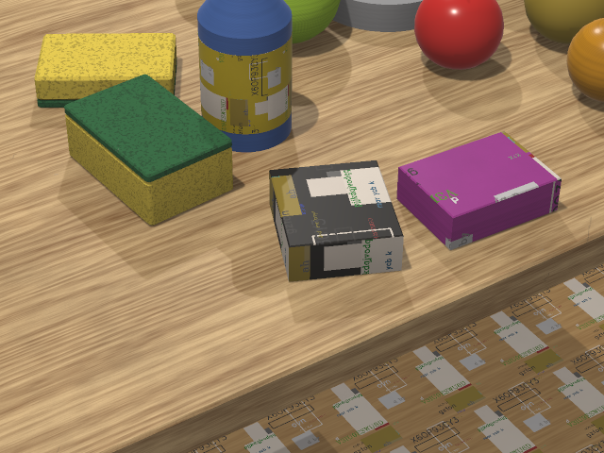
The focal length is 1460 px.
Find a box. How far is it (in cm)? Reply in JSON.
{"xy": [335, 221], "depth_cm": 89.5}
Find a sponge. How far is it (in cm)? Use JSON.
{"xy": [149, 148], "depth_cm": 93.3}
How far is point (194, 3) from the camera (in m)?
1.162
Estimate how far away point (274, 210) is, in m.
0.932
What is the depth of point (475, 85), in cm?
107.0
